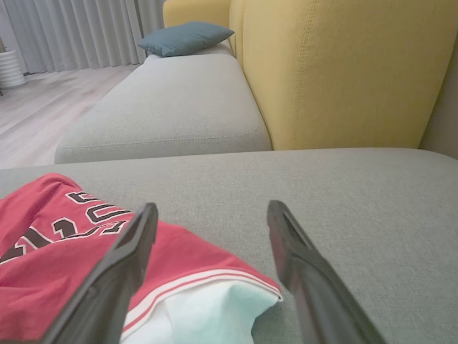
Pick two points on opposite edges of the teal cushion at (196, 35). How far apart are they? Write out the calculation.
Physical span ≈ 51.6 cm
Edge pixels: (146, 49), (226, 28)
Apparent span = √((226 − 146)² + (49 − 28)²) = 83 px
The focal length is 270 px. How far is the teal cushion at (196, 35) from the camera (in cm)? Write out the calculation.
Depth = focal length × physical span / apparent span = 270 × 51.6 / 83 = 167.9 cm
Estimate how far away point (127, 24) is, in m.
3.345
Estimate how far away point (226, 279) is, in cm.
20.8
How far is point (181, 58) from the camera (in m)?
1.440
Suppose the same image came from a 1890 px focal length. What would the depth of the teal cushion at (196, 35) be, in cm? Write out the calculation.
Depth = focal length × physical span / apparent span = 1890 × 51.6 / 83 = 1175.0 cm
